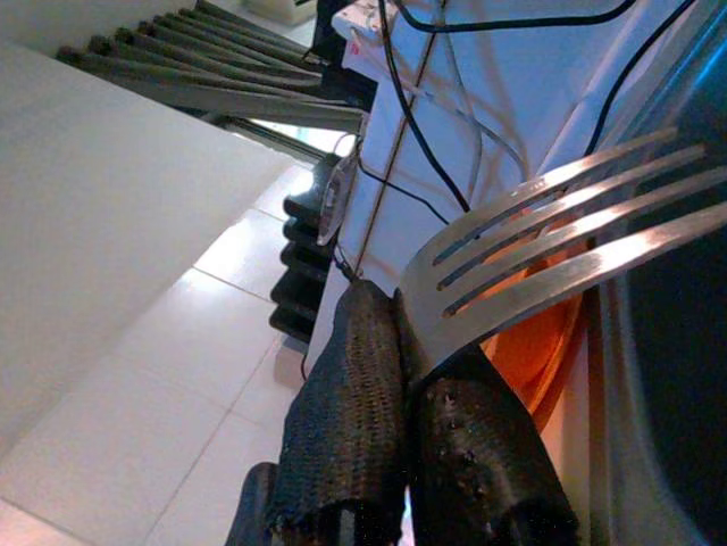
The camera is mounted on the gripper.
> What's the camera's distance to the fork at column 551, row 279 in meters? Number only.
0.067
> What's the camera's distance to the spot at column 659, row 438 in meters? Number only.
0.213
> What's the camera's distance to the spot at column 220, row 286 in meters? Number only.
1.093
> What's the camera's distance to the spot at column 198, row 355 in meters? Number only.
0.969
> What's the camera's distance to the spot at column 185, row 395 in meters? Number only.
0.912
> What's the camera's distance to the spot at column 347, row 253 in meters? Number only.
0.658
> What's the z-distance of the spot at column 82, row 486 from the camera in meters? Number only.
0.783
